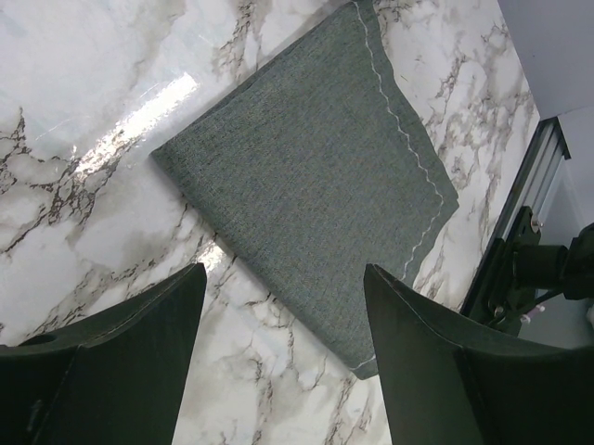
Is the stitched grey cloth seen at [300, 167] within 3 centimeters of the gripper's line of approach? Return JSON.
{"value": false}
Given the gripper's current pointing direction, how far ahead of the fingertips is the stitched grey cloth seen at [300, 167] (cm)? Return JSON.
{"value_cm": 14.7}
